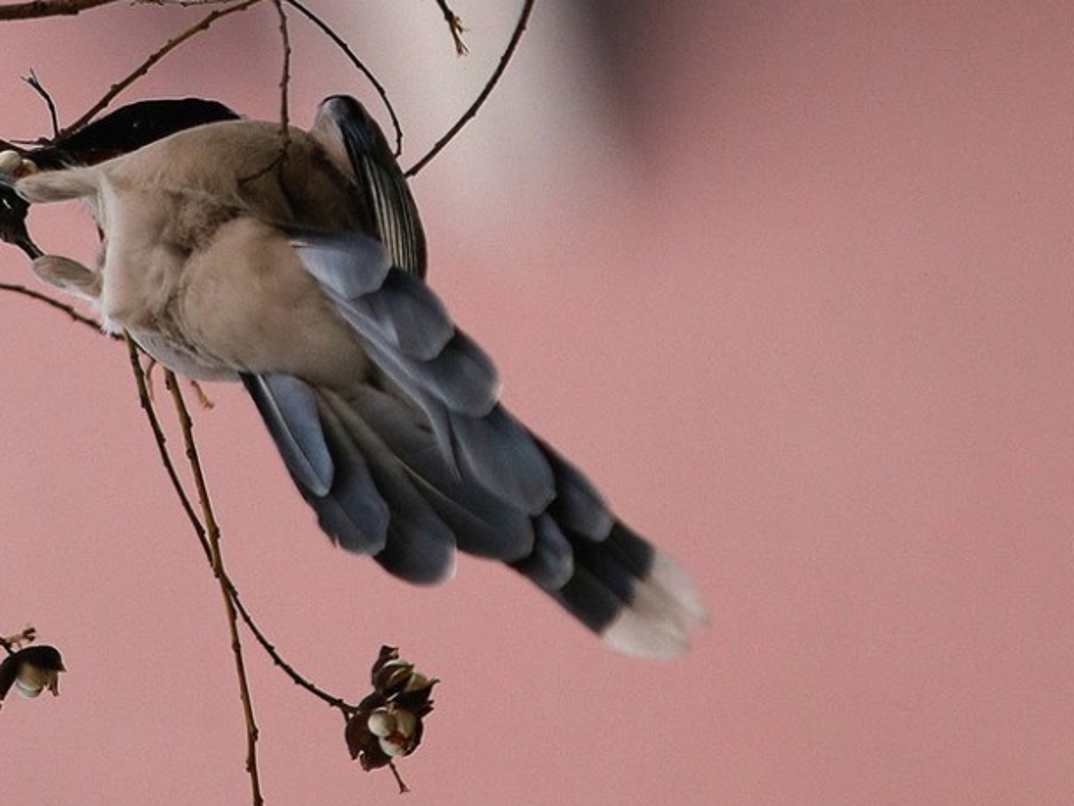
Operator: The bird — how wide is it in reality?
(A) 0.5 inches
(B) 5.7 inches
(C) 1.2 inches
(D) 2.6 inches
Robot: D
